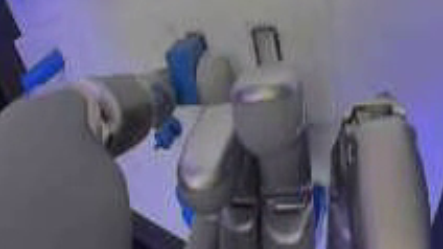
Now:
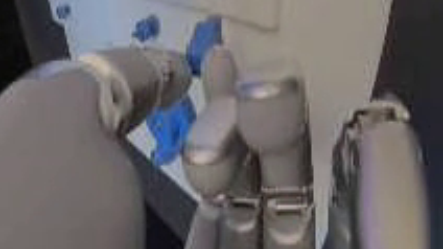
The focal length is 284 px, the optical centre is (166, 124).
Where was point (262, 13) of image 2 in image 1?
[318, 111]
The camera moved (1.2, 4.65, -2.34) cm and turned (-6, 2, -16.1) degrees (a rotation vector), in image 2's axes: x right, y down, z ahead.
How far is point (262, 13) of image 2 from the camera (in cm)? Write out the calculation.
Match in image 1: (318, 111)
Lens distortion: too large to triangulate
Depth ~ 13.5 cm
